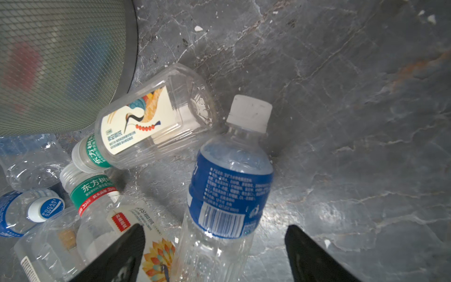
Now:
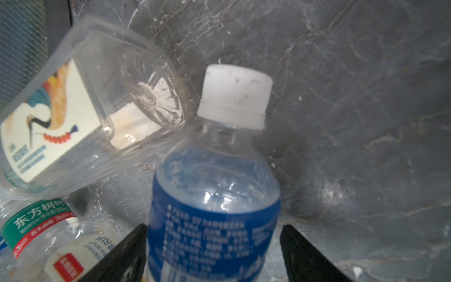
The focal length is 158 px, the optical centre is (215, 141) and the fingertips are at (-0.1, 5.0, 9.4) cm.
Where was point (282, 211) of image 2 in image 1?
[276, 195]
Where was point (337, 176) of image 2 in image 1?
[314, 171]
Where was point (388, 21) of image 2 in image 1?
[346, 76]
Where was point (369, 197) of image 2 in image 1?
[334, 187]
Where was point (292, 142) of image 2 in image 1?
[285, 146]
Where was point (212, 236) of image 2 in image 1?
[234, 185]
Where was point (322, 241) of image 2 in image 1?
[303, 219]
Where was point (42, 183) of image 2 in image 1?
[122, 156]
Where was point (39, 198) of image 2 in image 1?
[97, 174]
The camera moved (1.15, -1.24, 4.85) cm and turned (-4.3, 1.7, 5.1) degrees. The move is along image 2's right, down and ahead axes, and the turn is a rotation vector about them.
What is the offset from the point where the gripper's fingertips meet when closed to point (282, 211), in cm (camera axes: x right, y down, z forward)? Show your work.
Same point in image 1: (276, 195)
Lens distortion: small
With the camera's turn undone = (276, 195) rotated by (4.3, -1.7, -5.1) degrees = (273, 176)
Shift in y = 176 - 211 = -35 px
Pixels from centre = 176 - 141 = 35 px
Depth = (focal length × move down - pixels from centre × move ahead) / shift = (158 × (-1.24) - 35 × 4.85) / (-35) = (-195.92 - 169.75) / (-35) = -365.67 / (-35) = 10.4 cm
Right of the camera ≈ 4.5 cm
Down from the camera ≈ 4.4 cm
Offset = (right, down, depth) - fingertips = (4.5, 4.4, 10.4) - (-0.1, 5.0, 9.4) = (4.6, -0.6, 1.0) cm
Is that point where the fingertips would close? maybe
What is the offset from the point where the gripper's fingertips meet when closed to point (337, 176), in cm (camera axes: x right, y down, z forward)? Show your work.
Same point in image 1: (314, 171)
Lens distortion: small
With the camera's turn undone = (314, 171) rotated by (4.3, -1.7, -5.1) degrees = (308, 150)
Shift in x = 308 - 337 = -29 px
Pixels from centre = 308 - 215 = 93 px
Depth = (focal length × move right - pixels from centre × move ahead) / shift = (158 × 1.15 - 93 × 4.85) / (-29) = (181.7 - 451.05) / (-29) = -269.35 / (-29) = 9.3 cm
Right of the camera ≈ 7.2 cm
Down from the camera ≈ 1.9 cm
Offset = (right, down, depth) - fingertips = (7.2, 1.9, 9.3) - (-0.1, 5.0, 9.4) = (7.3, -3.1, -0.1) cm
Is that point where the fingertips would close? no
